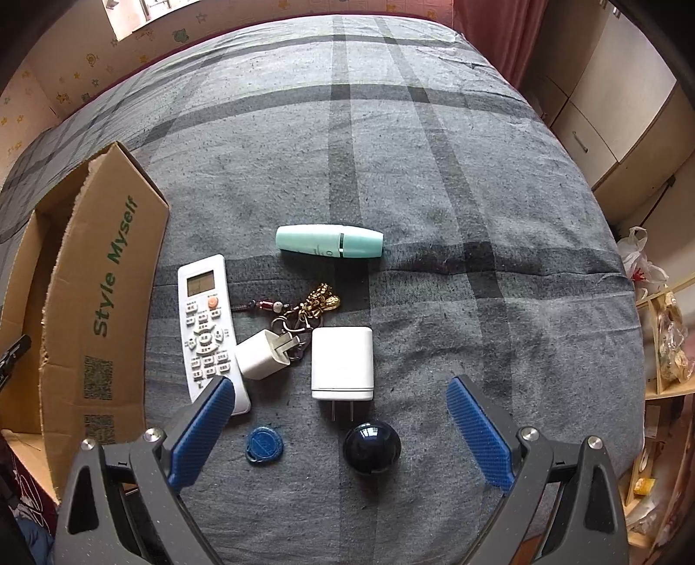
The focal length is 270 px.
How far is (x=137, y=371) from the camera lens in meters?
0.180

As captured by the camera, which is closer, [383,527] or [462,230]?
[383,527]

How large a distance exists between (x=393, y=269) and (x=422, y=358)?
0.241 ft

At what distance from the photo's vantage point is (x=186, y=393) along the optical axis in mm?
187

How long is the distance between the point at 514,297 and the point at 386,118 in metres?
0.258

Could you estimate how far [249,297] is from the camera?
0.214m

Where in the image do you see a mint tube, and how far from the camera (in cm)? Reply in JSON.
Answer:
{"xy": [330, 241], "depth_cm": 20.4}

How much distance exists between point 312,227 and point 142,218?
17.0 cm

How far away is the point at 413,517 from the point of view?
0.495 feet

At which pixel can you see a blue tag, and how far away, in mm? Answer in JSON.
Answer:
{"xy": [264, 444], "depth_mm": 170}

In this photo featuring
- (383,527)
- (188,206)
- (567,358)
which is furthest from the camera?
(188,206)

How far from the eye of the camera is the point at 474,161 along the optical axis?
25.1 centimetres

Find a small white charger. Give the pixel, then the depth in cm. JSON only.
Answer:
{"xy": [263, 353], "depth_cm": 17.5}

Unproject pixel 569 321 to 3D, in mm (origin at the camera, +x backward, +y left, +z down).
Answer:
(-186, -215, 19)

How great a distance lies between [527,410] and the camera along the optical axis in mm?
169

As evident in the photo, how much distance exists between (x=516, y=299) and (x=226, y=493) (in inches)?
11.47

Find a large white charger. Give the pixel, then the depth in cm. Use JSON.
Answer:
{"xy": [342, 363], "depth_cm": 17.5}

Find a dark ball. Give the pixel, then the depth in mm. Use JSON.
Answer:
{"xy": [372, 446], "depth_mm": 143}

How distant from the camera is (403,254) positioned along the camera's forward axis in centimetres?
21.3

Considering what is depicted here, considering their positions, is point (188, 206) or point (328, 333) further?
point (188, 206)

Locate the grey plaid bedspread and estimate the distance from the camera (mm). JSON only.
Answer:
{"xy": [391, 152], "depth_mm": 255}

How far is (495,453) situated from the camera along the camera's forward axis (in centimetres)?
6.9

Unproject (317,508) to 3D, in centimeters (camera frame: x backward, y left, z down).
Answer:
(-15.6, 1.9, 15.5)
